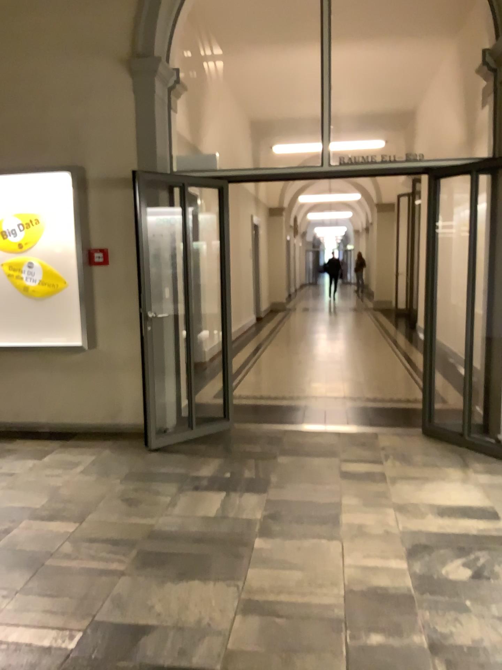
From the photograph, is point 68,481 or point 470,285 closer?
point 68,481

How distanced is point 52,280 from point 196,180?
4.88 ft

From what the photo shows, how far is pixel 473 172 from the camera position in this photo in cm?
401

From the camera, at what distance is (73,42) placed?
14.6 ft

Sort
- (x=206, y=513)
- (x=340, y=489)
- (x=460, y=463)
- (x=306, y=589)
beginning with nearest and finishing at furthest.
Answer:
(x=306, y=589), (x=206, y=513), (x=340, y=489), (x=460, y=463)

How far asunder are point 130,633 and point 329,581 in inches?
35.3

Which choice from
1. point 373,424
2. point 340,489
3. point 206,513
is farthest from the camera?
point 373,424

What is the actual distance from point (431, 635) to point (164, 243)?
3.06m

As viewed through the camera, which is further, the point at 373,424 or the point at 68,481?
the point at 373,424

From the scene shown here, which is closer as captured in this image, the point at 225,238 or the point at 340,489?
the point at 340,489

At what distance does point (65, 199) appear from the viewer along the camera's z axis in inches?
181

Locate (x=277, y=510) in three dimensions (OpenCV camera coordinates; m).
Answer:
(0.15, 1.04, 3.28)

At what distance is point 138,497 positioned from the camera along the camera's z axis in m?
3.50

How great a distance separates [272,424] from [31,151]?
3.01 metres

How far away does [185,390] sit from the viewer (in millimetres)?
4551

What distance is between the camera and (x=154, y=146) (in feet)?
14.6

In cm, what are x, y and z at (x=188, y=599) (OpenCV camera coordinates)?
(-28, 116, 244)

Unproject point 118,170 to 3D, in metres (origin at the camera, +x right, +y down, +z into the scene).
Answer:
(-1.09, -1.32, 4.56)

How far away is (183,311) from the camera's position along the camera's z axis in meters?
4.41

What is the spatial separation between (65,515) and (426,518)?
2.07 metres

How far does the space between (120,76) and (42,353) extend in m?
2.39

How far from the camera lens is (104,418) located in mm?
4852

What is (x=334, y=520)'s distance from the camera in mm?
3141
